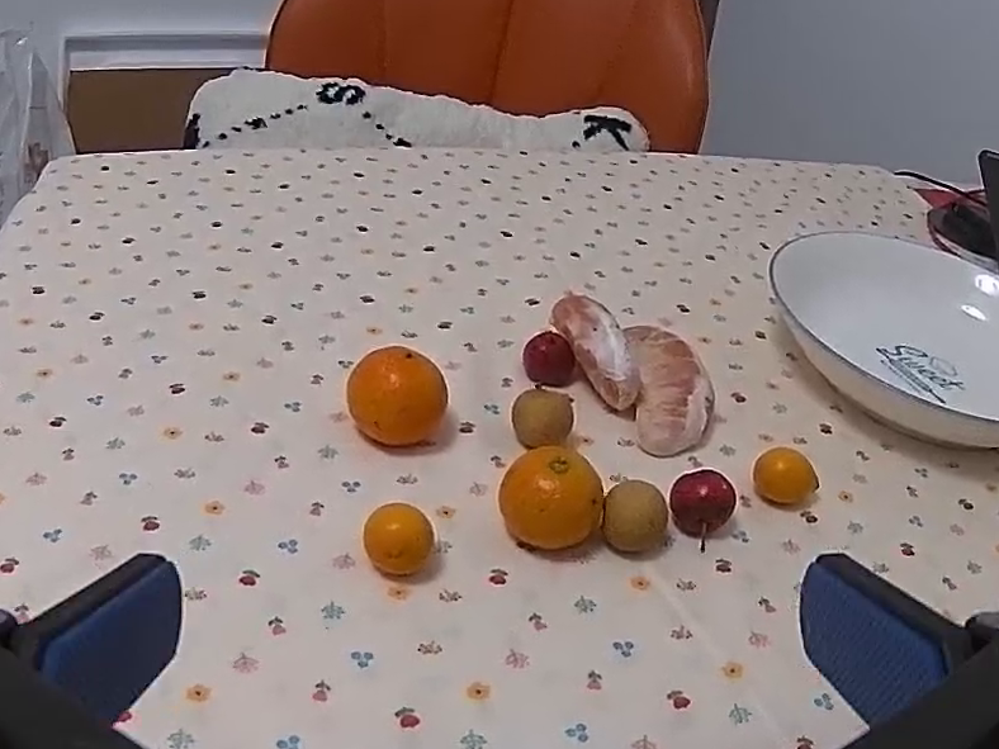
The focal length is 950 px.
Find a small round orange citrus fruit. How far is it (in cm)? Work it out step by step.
Location: (394, 392)
Edge pixels: (346, 396), (446, 396)
Size in pixels = 446 - 346 = 100 px
Actual size ≈ 4.1 cm
Depth = focal length · actual size / size in pixels = 950 · 4.1 / 100 = 38.9 cm
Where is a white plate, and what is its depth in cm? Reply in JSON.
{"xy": [931, 341], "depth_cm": 52.5}
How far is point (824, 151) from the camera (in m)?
1.653
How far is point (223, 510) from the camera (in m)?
0.344
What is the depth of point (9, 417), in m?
0.370
